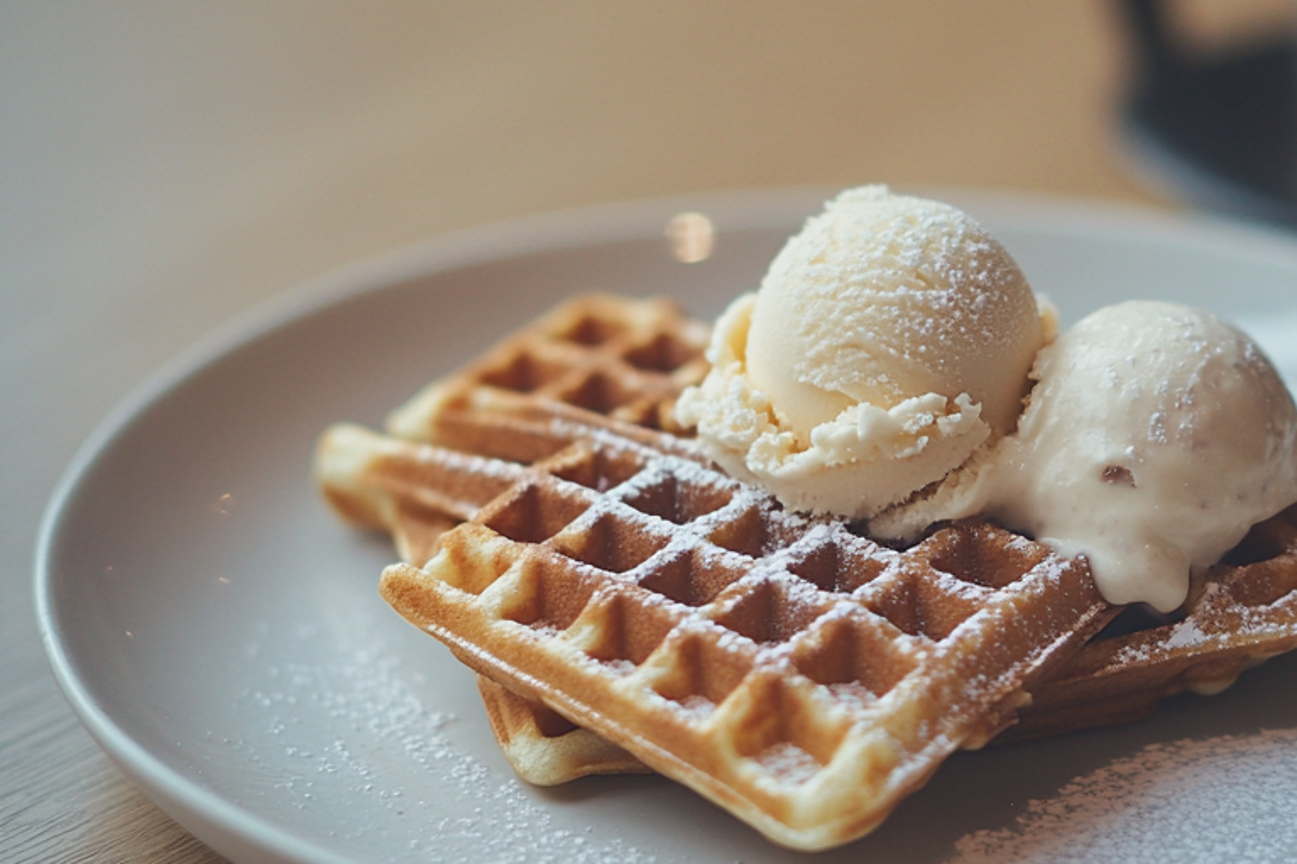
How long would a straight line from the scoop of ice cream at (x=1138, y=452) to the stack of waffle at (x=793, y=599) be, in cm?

5.0 cm

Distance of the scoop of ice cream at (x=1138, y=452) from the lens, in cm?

35.8 cm

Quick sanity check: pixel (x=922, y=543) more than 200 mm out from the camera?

Yes

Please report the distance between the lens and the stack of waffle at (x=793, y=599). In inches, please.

14.3 in

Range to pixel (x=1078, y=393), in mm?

365 mm

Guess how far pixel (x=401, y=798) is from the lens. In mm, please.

340 mm

